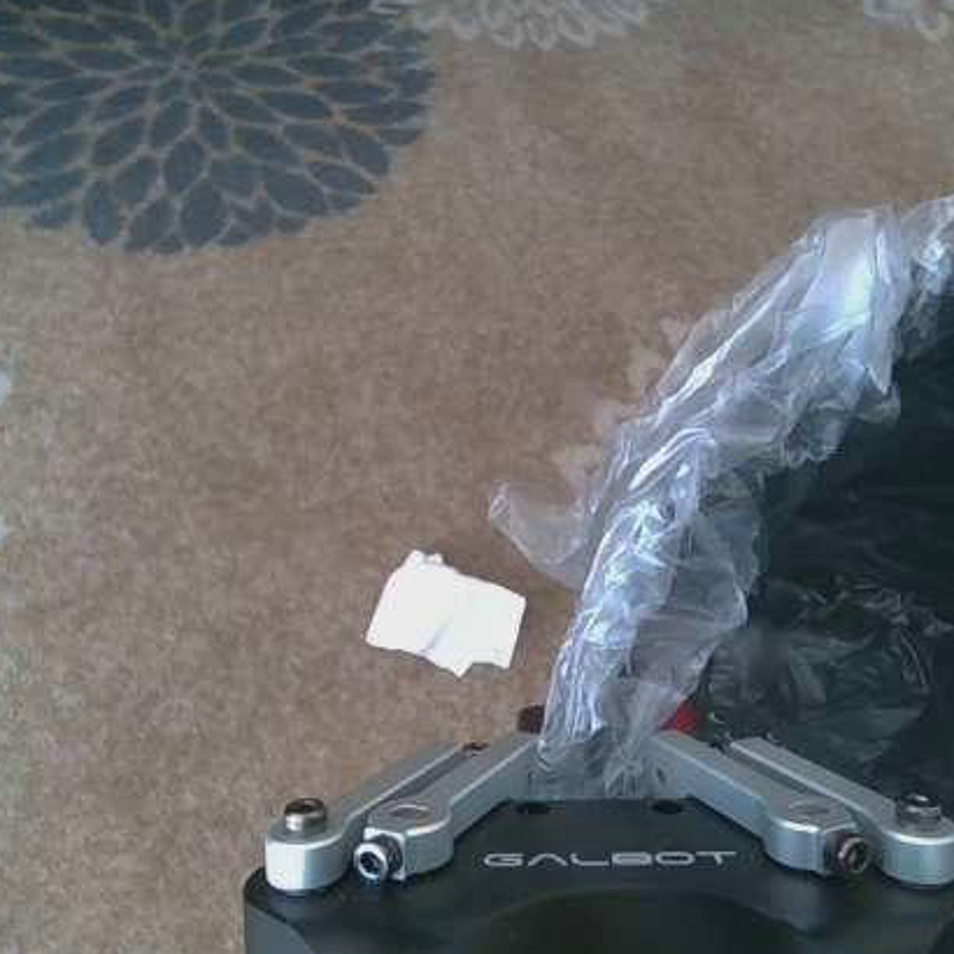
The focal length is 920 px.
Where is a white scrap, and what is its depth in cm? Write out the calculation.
Position in the image: (445, 615)
Opposite edges: (383, 592), (514, 639)
Apparent size = sqrt((514 - 383)^2 + (639 - 592)^2) = 139 px
Real size: about 7.7 cm
Depth = focal length * real size / apparent size = 920 * 7.7 / 139 = 51.0 cm
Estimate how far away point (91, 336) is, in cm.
56.6
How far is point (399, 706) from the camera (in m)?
0.48
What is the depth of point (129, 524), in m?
0.51
